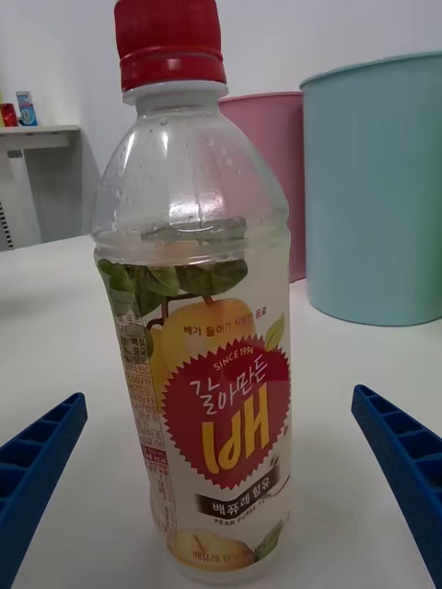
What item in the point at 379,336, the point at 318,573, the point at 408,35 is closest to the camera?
the point at 318,573

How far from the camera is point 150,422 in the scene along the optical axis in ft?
0.422

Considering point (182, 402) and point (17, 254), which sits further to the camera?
point (17, 254)

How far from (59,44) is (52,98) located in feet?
0.814

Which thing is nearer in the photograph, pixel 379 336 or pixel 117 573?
pixel 117 573

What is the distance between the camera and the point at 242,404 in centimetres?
12.1

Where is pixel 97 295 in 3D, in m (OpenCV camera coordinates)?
(-0.165, -0.002, 0.499)

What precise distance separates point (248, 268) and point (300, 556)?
0.138m

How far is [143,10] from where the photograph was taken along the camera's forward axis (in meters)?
0.093

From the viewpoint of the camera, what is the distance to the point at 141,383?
0.122 meters

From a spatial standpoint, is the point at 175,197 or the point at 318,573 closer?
the point at 175,197

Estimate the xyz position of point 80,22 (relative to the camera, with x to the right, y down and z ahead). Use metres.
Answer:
(-0.430, -0.866, 1.125)

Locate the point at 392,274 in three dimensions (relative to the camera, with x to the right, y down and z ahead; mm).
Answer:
(159, -21, 326)

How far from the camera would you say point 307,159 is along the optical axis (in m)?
0.357

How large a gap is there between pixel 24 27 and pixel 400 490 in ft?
6.646

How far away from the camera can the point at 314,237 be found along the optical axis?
1.211 ft

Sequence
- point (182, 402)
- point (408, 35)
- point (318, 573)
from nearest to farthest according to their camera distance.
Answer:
point (182, 402) < point (318, 573) < point (408, 35)

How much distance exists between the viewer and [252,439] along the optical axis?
0.130 m

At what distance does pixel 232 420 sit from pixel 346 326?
0.268 m

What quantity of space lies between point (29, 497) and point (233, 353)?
6.6cm

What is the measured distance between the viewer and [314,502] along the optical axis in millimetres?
183

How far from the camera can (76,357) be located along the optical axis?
0.341 meters

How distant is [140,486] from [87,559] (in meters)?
0.042
